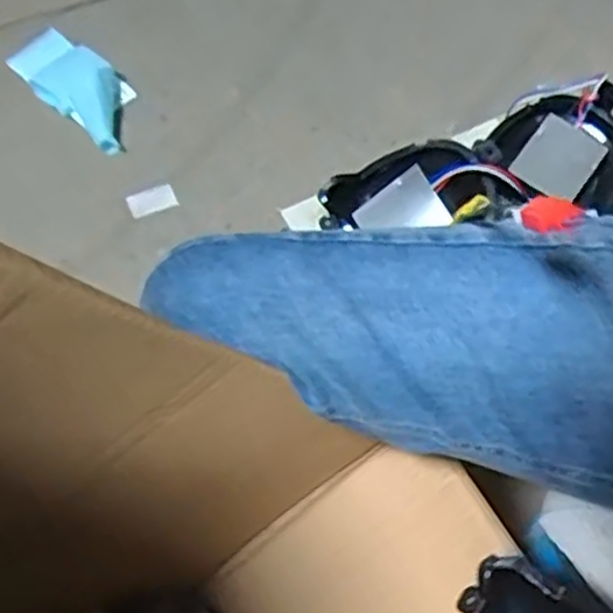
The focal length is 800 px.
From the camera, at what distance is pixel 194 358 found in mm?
373

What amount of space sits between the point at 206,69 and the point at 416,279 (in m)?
0.940

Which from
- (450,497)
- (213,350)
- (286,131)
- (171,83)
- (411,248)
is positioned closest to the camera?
(213,350)

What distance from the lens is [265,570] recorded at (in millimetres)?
555

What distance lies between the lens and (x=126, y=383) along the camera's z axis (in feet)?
1.211

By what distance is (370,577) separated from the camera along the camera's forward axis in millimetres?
545

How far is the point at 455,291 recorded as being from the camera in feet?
1.349

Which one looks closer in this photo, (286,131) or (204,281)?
(204,281)

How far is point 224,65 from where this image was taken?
1.283 meters

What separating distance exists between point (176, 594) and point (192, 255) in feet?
0.800

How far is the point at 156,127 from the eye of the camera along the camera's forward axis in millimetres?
1077

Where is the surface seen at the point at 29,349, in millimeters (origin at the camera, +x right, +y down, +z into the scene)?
(-109, 17, 328)

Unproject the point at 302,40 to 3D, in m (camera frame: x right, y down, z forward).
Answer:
(-0.003, -0.395, 1.248)

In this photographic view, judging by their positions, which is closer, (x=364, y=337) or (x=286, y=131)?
(x=364, y=337)

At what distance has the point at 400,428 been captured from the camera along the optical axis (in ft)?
1.403

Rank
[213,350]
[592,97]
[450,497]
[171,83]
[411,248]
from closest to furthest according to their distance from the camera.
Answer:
1. [213,350]
2. [411,248]
3. [450,497]
4. [592,97]
5. [171,83]

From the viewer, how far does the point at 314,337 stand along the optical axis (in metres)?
0.410

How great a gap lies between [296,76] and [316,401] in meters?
0.911

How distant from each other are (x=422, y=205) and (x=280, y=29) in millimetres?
737

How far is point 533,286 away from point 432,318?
0.055m

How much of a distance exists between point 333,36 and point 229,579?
0.961 m

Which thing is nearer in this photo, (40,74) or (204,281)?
(204,281)

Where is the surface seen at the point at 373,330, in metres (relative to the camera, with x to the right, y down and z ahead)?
(0.034, 0.012, 0.405)
